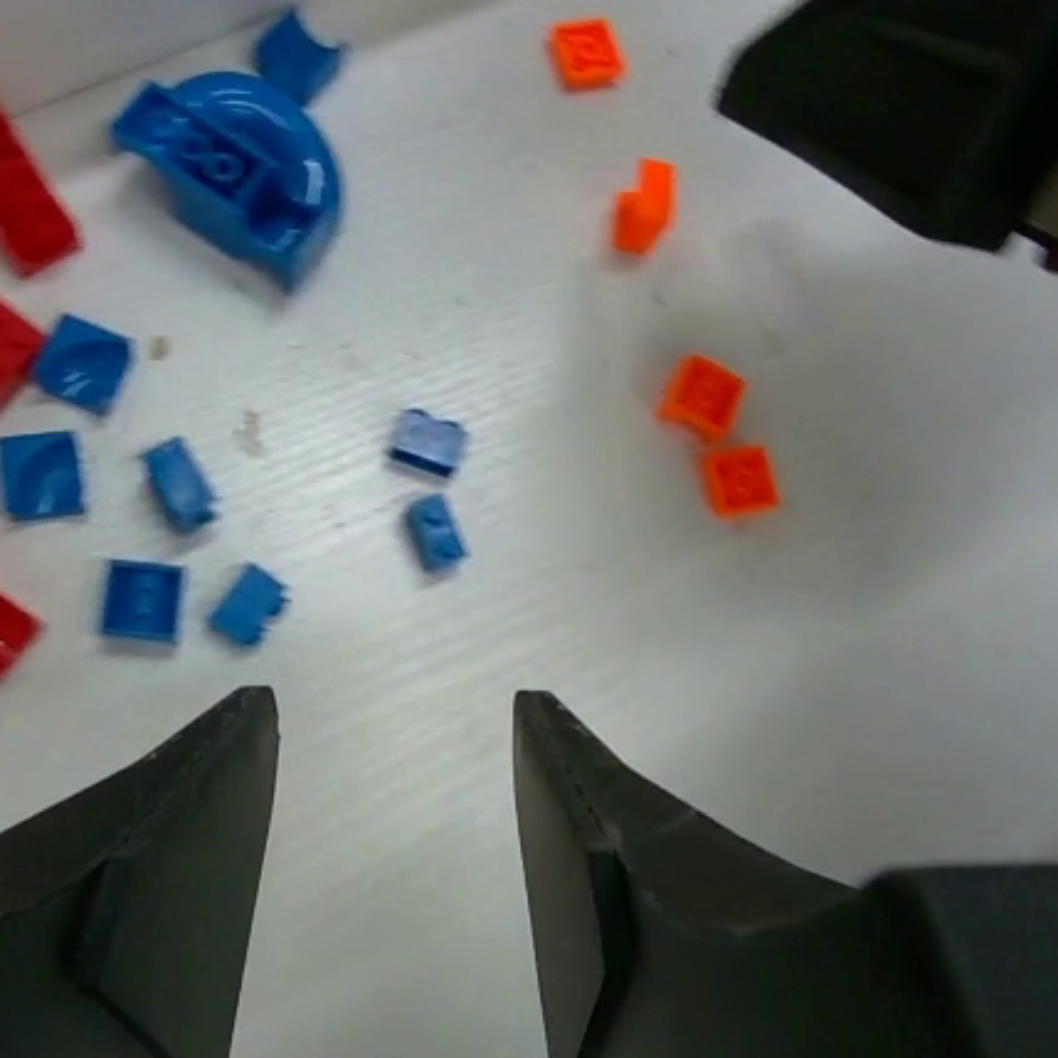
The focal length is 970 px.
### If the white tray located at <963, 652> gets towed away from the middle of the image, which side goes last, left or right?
left

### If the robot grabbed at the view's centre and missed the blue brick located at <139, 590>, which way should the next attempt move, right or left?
left

